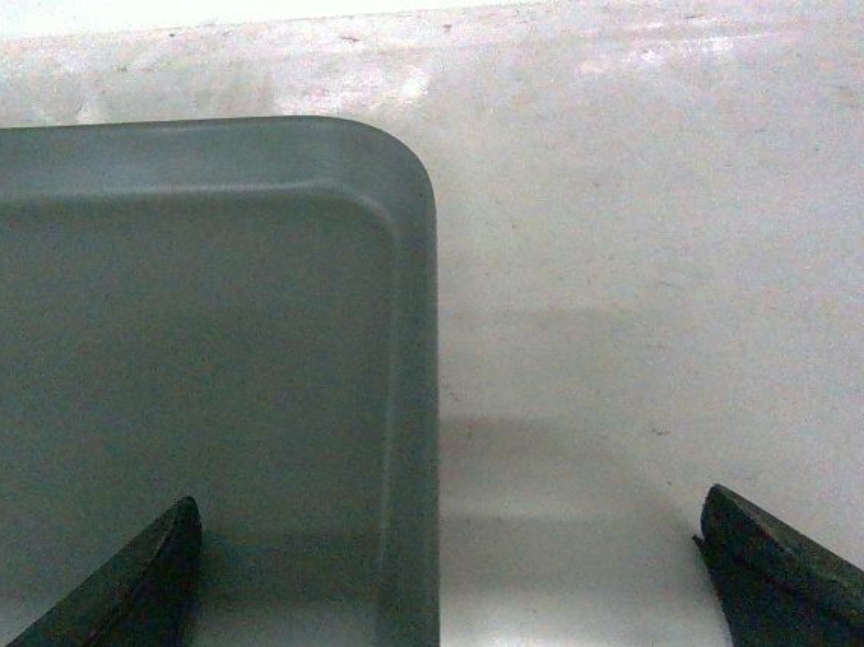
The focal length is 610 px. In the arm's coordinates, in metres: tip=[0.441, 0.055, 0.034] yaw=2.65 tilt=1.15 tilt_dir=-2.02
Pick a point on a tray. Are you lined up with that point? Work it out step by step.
Tray: at (123, 335)
Where the gripper would land if lowered vertically: (443, 511)
Error right in the image ≈ -0.071 m
Error up in the image ≈ 0.045 m
Image right, in the arm's axes = (cos(yaw), sin(yaw)) = (cos(2.65), sin(2.65)) = (-0.882, 0.472)
Image up, in the arm's axes = (-sin(yaw), cos(yaw)) = (-0.472, -0.882)
Move = error right × image right + error up × image up = -0.071 × (-0.882, 0.472) + 0.045 × (-0.472, -0.882) = (0.041, -0.073) m
New position = tip + move = (0.441, 0.055) + (0.041, -0.073) = (0.482, -0.018) m
Length of the move = √(0.041² + (-0.073)²) = 0.084 m
Lined up (within 0.02 m)? 0.084 ≥ 0.02, so no
